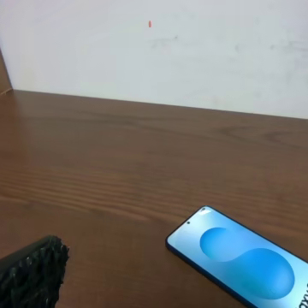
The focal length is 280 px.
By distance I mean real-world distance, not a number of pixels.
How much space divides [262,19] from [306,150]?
0.252 meters

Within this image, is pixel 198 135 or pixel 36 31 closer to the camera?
pixel 198 135

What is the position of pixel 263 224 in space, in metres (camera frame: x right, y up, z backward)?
(0.130, -0.084, -0.312)

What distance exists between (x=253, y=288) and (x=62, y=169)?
303 mm

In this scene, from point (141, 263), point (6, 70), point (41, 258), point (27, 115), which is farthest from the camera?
point (6, 70)

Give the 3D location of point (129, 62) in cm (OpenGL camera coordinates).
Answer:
(-4.8, 19.1, -59.8)

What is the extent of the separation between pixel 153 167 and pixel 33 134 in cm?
23.4

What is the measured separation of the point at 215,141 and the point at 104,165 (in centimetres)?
19.0

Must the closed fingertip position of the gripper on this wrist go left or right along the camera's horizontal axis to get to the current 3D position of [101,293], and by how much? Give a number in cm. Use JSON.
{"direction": "left", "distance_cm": 6.1}

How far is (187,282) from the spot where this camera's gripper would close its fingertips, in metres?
0.188

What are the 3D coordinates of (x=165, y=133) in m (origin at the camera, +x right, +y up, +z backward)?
(0.023, 0.038, -0.511)

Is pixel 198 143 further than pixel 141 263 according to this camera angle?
Yes

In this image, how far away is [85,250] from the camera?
0.300 meters

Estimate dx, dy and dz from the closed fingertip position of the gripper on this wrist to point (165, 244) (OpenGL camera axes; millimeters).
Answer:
(-2, -62, -203)

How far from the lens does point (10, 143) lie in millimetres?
494

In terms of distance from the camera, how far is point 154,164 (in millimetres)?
429

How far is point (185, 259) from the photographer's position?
0.276m

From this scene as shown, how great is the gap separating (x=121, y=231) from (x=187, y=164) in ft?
0.505

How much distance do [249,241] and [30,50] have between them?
60.3 centimetres

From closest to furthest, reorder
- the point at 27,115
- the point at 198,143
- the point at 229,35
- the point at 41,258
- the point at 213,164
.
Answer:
the point at 41,258 < the point at 213,164 < the point at 198,143 < the point at 229,35 < the point at 27,115

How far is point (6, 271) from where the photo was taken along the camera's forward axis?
0.075 metres

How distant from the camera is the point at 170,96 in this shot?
2.001 feet

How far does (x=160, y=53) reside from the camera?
22.36 inches

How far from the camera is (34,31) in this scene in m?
0.621

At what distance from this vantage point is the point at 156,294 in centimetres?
25.2

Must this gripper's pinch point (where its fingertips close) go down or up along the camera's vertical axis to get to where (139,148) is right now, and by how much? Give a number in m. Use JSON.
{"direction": "up", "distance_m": 0.043}

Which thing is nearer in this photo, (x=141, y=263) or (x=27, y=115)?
(x=141, y=263)
